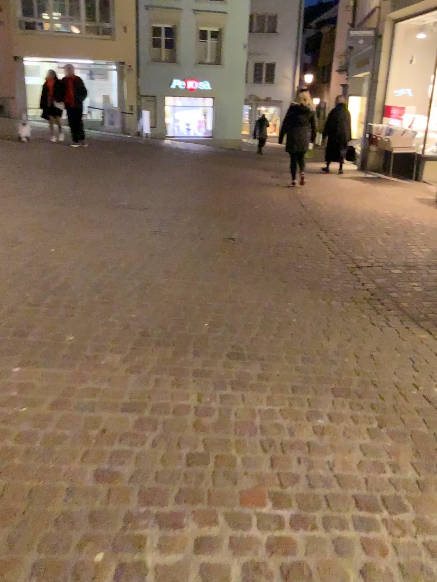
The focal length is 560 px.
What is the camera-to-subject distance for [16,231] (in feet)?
15.1

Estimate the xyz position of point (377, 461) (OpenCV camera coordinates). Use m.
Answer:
(0.61, 0.65, 2.16)

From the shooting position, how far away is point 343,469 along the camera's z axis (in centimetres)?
209

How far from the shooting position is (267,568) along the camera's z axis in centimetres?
161

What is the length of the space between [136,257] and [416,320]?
211 centimetres

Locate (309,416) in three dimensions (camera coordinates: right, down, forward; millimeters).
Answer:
(391, 541, 2420)

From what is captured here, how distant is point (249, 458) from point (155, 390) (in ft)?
1.99

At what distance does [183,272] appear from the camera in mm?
4142

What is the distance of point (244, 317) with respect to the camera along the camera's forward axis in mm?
3448

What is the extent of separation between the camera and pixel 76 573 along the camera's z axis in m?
1.56

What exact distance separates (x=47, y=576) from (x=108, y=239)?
3410mm

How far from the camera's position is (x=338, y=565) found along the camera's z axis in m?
1.64

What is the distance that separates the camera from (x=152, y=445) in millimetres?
2144

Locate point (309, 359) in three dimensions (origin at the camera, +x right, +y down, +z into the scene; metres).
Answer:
(0.48, 0.36, 2.97)

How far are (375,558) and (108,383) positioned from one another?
1.36 meters

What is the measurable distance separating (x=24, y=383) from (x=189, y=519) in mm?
1098

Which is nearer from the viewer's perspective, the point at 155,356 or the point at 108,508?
the point at 108,508

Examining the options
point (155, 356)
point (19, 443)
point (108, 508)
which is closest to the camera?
point (108, 508)

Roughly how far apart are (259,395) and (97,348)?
898 millimetres

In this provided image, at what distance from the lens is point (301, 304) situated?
3764 millimetres

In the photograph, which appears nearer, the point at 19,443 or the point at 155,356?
the point at 19,443

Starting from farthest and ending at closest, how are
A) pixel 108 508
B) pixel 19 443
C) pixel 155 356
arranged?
1. pixel 155 356
2. pixel 19 443
3. pixel 108 508
